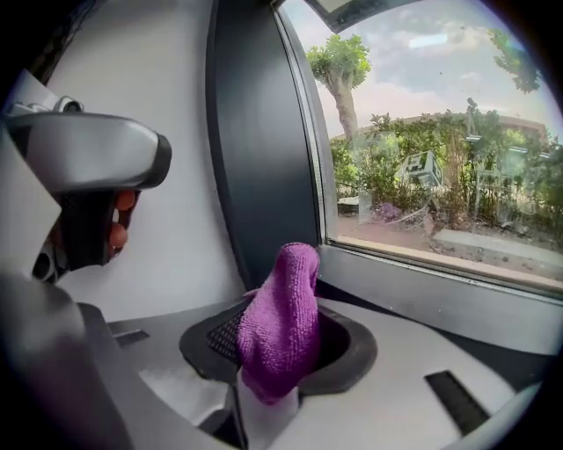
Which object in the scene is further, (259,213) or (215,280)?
(215,280)

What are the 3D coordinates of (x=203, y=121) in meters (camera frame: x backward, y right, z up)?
(-0.108, -0.085, 0.116)

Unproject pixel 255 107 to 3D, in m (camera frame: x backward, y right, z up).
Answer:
(-0.100, -0.025, 0.117)

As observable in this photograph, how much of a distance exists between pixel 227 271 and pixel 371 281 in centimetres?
15.4

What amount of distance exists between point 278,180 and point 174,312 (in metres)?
0.189

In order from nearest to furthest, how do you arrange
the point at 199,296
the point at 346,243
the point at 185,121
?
1. the point at 185,121
2. the point at 199,296
3. the point at 346,243

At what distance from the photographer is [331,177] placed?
17.1cm

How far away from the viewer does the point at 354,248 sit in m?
0.166

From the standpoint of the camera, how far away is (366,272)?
0.386ft

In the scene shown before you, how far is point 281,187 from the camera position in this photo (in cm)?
13.1

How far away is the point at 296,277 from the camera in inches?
2.99

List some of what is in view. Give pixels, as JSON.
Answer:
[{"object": "bunched purple microfibre cloth", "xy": [281, 317]}]

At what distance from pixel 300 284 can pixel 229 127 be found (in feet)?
0.427

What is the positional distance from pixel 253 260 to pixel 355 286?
0.314ft

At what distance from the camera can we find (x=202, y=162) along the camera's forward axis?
0.386 feet

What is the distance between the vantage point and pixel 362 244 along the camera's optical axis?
0.159 meters

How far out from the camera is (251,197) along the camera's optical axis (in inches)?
4.45

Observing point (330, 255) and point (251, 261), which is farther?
point (330, 255)
